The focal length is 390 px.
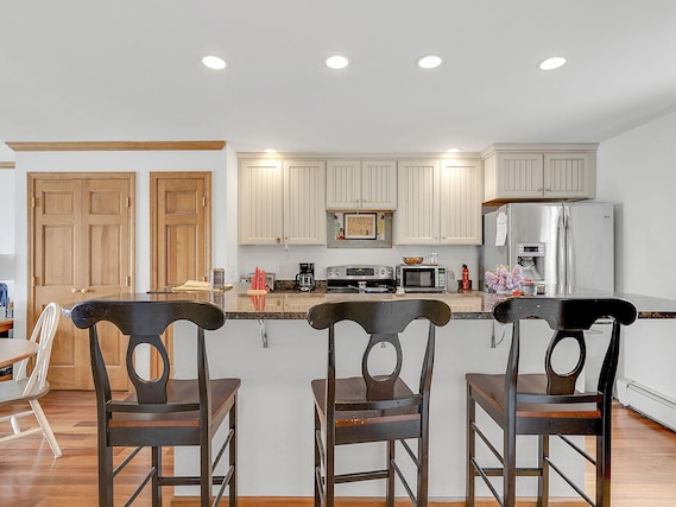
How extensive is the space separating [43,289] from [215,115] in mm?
2376

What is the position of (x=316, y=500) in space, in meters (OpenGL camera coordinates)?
(-0.09, -1.06, -1.67)

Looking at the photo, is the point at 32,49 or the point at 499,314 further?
the point at 32,49

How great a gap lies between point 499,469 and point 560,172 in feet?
9.95

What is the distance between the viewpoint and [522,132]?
10.9 ft

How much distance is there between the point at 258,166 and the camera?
400 cm

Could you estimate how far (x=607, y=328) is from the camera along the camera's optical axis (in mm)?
3173

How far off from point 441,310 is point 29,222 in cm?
401

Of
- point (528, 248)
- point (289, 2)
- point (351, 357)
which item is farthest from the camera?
point (528, 248)

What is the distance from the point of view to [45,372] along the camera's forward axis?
8.15 ft

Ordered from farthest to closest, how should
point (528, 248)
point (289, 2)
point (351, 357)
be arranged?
point (528, 248)
point (351, 357)
point (289, 2)

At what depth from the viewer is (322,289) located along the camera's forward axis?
170 inches

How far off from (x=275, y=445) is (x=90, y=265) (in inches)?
109

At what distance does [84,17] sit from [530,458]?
9.60ft

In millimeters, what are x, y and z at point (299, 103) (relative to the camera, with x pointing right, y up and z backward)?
(-262, 1038, -2710)

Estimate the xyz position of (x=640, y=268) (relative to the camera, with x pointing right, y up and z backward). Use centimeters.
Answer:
(251, -13, -319)

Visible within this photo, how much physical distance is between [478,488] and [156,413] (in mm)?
1598

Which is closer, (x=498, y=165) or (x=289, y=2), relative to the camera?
(x=289, y=2)

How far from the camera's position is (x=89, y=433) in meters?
2.81

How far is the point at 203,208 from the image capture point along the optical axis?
11.9 ft

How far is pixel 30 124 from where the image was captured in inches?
124

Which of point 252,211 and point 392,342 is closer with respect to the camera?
point 392,342

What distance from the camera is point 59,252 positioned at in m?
3.68
